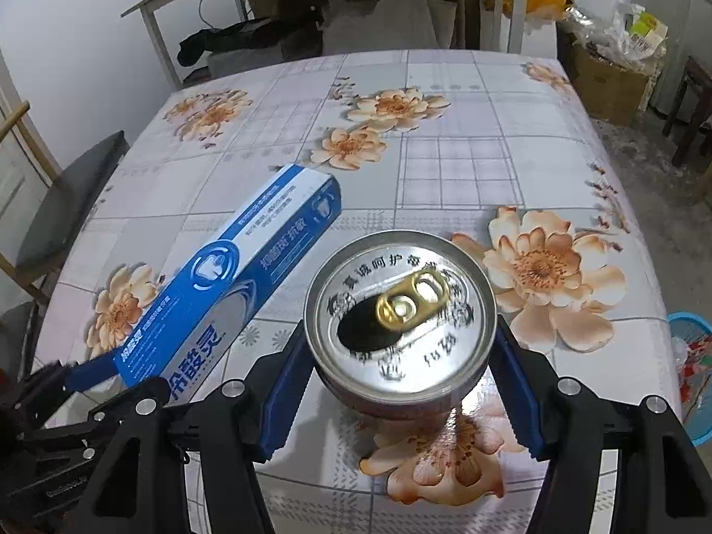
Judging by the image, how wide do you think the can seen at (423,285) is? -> Around 6 cm.
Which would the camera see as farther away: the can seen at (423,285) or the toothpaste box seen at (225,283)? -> The toothpaste box.
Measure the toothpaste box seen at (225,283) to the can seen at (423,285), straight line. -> Around 13 cm.
